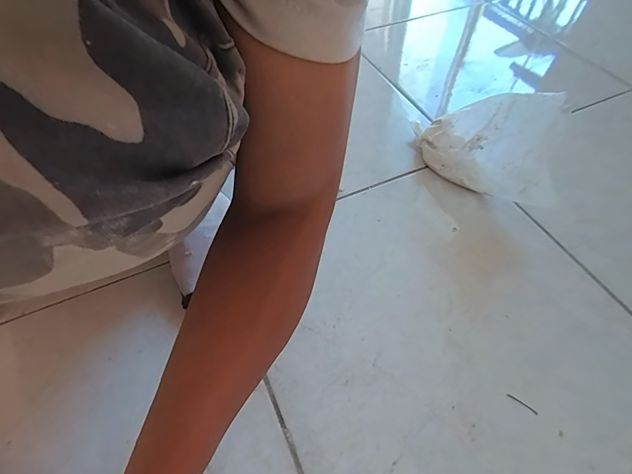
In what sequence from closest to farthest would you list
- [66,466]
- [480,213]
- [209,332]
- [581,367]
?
[209,332], [66,466], [581,367], [480,213]

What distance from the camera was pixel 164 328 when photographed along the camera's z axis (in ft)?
1.278

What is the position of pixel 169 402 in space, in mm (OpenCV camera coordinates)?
(-99, 112, 239)

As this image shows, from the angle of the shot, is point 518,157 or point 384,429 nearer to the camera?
point 384,429

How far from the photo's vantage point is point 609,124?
599 mm

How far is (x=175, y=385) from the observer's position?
0.240 m

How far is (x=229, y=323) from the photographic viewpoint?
23.3 cm

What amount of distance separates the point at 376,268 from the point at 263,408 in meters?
0.201

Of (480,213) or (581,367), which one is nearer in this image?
(581,367)

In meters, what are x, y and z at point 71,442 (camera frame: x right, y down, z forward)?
(-0.229, 0.192, 0.329)

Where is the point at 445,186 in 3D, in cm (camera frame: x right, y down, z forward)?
(19.3, -7.5, 52.4)

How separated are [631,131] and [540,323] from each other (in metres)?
0.435

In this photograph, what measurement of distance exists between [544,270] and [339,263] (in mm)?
249

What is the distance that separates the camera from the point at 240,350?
0.764 ft

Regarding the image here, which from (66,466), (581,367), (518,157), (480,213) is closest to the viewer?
(66,466)

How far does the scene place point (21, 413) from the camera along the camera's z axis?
0.343m

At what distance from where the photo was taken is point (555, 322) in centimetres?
38.9

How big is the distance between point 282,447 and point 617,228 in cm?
48.6

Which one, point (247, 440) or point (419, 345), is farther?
point (419, 345)

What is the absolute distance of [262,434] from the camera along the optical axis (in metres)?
0.332

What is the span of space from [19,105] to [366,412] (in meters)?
0.354

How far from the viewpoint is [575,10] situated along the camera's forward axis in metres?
1.730

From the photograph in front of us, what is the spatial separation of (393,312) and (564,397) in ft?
0.595
